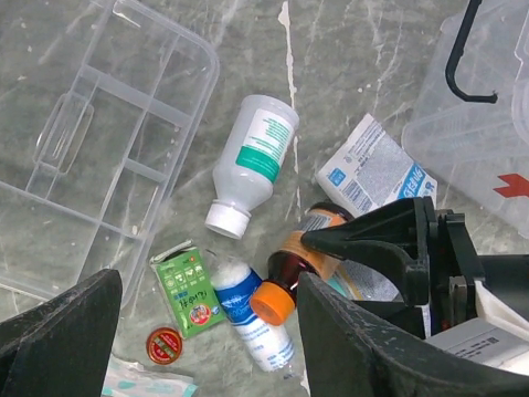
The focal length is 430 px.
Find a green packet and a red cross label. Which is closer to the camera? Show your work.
Green packet: pixel (178, 267), depth ≈ 30.0 cm
Red cross label: pixel (519, 186), depth ≈ 35.6 cm
Comparison: 30.0 < 35.6
Closer to the camera: green packet
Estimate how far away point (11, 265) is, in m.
0.283
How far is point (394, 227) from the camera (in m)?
0.267
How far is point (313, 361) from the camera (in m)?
0.123
